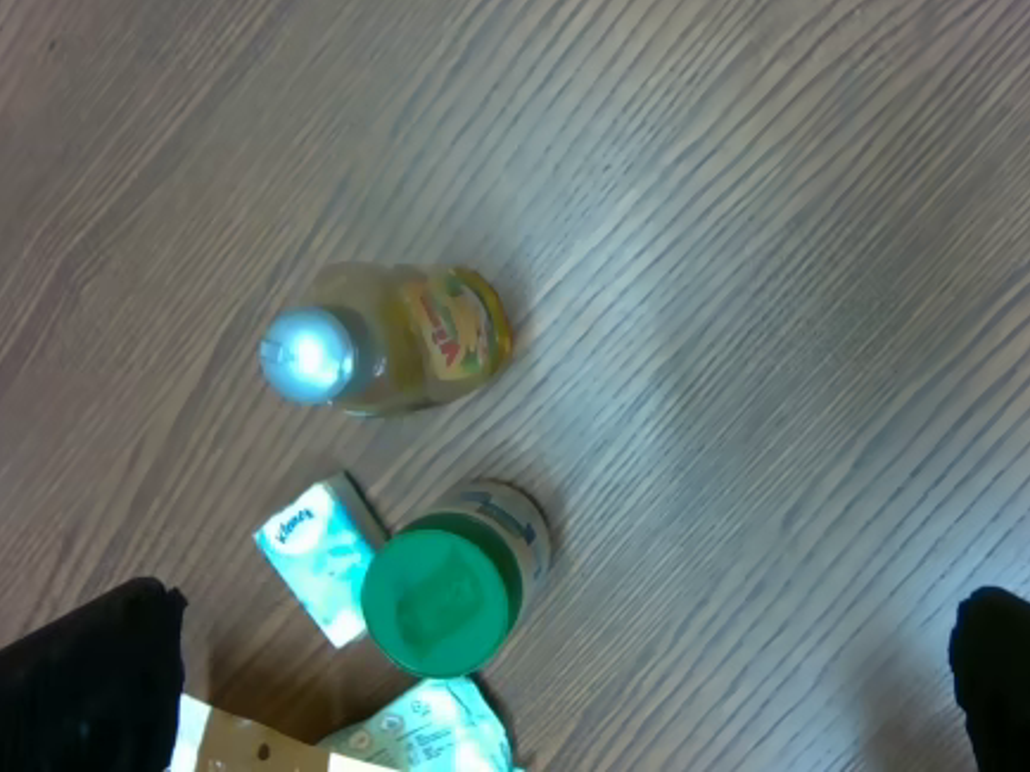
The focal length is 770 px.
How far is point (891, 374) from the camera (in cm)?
36.7
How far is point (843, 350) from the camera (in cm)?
37.0
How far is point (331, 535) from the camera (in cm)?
39.0
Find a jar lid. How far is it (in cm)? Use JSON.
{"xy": [437, 609], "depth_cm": 32.4}
